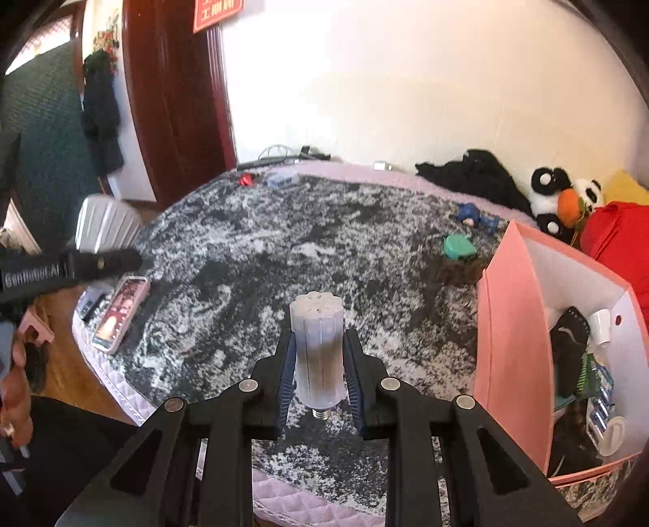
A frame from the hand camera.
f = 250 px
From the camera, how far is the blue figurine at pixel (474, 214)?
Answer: 46.3cm.
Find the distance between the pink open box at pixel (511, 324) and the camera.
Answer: 20.7cm.
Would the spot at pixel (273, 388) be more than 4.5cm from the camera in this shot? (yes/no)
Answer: Yes.
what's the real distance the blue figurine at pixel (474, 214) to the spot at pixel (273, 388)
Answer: 54.9cm.
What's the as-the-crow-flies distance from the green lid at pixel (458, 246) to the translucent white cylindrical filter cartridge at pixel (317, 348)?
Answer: 39.6cm.
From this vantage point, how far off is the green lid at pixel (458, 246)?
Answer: 40.8cm.
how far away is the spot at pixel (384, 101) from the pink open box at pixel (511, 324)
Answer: 74.3cm.
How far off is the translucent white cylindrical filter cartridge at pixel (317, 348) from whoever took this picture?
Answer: 11.7cm.
